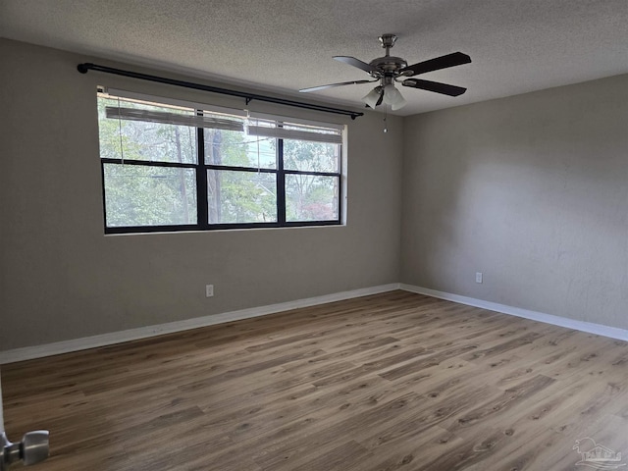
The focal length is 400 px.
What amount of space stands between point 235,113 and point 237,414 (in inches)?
112

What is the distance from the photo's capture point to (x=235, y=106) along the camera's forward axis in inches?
159

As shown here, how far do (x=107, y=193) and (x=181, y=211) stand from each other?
2.16 ft

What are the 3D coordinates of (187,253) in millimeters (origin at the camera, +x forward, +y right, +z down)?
(3854, -1228, 177)

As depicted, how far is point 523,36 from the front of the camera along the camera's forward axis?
277 centimetres

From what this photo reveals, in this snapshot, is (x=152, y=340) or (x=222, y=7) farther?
(x=152, y=340)

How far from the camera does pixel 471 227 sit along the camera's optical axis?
488 centimetres

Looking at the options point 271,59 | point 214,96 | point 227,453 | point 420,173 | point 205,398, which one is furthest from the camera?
point 420,173

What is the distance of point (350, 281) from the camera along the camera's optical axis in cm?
520

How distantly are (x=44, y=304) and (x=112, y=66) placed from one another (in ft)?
6.71

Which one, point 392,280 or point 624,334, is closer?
point 624,334

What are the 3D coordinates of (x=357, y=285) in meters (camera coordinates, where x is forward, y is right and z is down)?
(5.28, 0.58, 0.66)

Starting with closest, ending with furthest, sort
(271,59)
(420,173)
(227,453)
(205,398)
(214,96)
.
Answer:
(227,453)
(205,398)
(271,59)
(214,96)
(420,173)

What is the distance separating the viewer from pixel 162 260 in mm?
3711

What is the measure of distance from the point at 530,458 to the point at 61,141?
12.5 ft

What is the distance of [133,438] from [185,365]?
93 cm

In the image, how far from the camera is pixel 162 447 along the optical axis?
2072 mm

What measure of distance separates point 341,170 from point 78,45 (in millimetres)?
3034

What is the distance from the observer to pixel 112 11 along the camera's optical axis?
2473mm

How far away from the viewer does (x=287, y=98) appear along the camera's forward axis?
4.40 meters

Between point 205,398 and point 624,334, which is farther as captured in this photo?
point 624,334

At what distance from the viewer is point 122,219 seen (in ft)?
11.7

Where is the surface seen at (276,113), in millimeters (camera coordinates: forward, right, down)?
(4332, -413, -1337)
